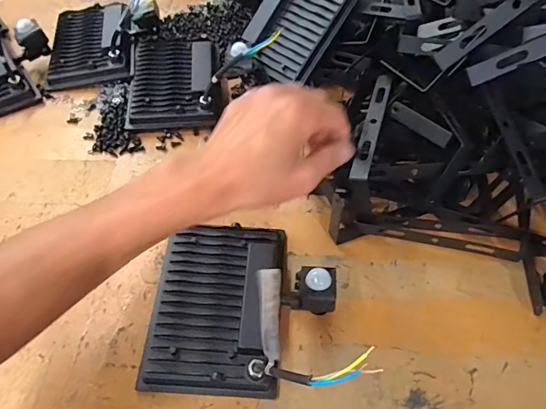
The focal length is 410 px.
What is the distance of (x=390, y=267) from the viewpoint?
0.446 meters

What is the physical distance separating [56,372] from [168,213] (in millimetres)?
227

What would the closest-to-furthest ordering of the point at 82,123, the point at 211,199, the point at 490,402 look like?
1. the point at 211,199
2. the point at 490,402
3. the point at 82,123

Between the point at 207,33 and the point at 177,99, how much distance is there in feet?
0.660

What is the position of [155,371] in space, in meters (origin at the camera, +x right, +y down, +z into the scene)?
(-0.107, 0.153, 0.363)

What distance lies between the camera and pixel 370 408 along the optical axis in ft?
1.168

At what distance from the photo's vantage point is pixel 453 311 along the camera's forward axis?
1.365ft

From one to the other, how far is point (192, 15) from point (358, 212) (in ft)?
1.635

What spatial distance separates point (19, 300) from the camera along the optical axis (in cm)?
24.2

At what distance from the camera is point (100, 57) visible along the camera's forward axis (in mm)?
611

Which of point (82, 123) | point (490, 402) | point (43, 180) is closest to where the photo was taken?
point (490, 402)

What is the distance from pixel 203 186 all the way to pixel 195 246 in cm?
17.1

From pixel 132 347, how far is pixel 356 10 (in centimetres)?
50.6

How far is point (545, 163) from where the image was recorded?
453 mm

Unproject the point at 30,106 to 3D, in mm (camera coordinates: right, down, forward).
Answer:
(-341, -137, 588)

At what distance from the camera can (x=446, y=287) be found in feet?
1.413

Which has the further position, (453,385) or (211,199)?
(453,385)

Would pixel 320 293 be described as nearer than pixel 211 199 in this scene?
No

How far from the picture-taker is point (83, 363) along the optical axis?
38.0 centimetres

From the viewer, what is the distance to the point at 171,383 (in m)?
0.359

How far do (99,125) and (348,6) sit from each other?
37.6cm

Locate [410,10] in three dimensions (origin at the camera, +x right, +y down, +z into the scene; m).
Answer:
(0.180, -0.252, 0.550)

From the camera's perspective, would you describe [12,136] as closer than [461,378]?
No
